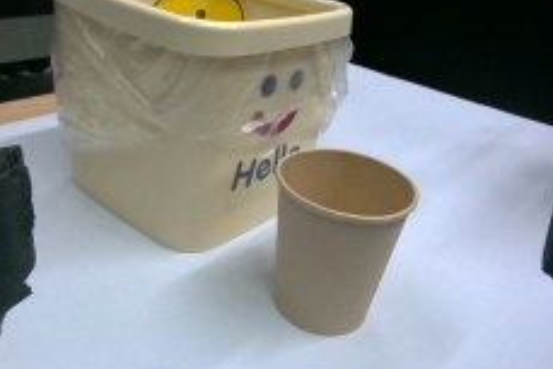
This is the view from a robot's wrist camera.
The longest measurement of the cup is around 4 inches.
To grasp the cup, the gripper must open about 2 inches.
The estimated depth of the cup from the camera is 10 inches.
